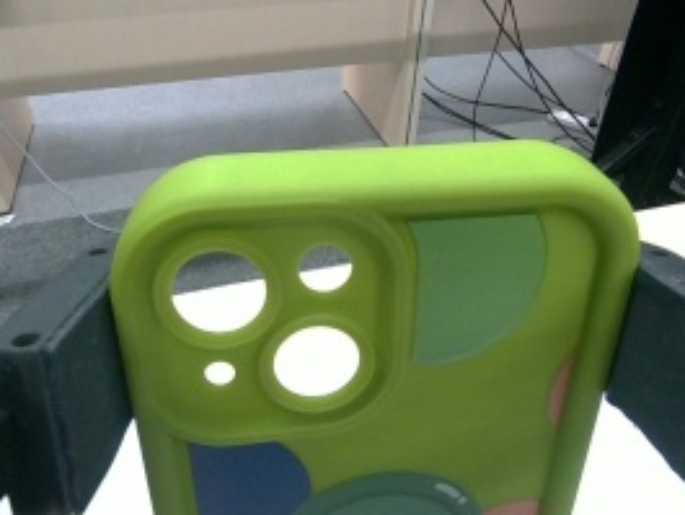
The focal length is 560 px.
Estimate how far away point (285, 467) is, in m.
0.09
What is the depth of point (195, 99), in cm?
219.1
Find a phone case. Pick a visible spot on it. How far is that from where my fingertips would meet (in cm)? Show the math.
Where the fingertips would meet: pixel (369, 263), depth ≈ 11.4 cm
Phone case: pixel (427, 441), depth ≈ 8.6 cm
Ahead = object depth - fingertip depth = 8.6 - 11.4 = -2.8 cm
Right of the fingertips ≈ 0.7 cm
Down from the fingertips ≈ 2.5 cm
Distance = sqrt(ahead^2 + right^2 + down^2) = sqrt((-2.8)^2 + 0.7^2 + 2.5^2) = 3.8 cm
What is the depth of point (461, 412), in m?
0.08
